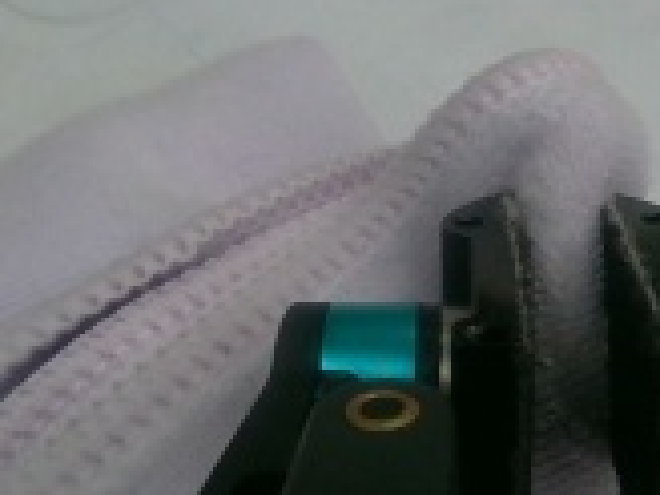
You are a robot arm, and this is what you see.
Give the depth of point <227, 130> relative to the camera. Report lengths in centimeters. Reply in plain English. 19.9 centimetres or so.
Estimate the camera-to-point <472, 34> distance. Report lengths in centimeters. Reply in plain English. 21.7 centimetres or so.
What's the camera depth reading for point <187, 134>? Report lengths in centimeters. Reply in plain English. Its depth is about 19.8 centimetres.
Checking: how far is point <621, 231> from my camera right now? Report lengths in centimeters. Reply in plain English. 10.2 centimetres from the camera.
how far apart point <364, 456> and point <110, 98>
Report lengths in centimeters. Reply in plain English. Close to 17.2 centimetres.
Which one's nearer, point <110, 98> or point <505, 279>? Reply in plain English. Point <505, 279>, by the look of it.
